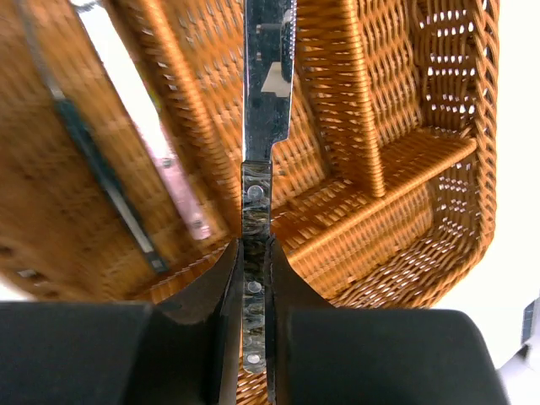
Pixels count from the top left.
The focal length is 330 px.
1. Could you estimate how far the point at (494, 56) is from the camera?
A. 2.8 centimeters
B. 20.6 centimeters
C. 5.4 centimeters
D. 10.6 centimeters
B. 20.6 centimeters
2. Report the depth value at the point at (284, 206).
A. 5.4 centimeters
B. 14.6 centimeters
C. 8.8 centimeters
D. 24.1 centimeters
D. 24.1 centimeters
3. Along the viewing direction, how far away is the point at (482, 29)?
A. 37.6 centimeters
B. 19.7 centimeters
B. 19.7 centimeters
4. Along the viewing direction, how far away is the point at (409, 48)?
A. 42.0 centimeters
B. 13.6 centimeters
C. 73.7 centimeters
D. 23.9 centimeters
D. 23.9 centimeters
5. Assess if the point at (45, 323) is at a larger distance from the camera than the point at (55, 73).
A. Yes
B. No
B. No
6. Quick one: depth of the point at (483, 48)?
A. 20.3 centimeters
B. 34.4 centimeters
A. 20.3 centimeters
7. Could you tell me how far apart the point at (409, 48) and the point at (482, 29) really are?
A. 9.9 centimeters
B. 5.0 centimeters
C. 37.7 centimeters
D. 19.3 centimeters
B. 5.0 centimeters
